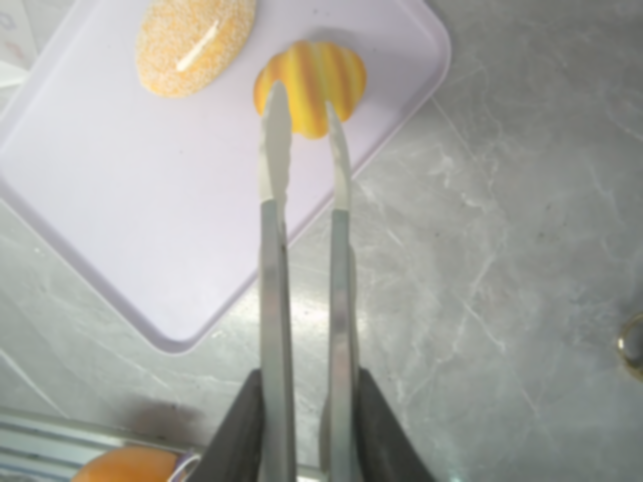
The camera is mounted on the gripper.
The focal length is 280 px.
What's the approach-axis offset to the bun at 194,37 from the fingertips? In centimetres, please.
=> The bun at 194,37: 18.0 centimetres.
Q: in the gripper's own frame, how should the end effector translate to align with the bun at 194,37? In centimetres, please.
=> Move 8.1 centimetres to the left and 10.8 centimetres up.
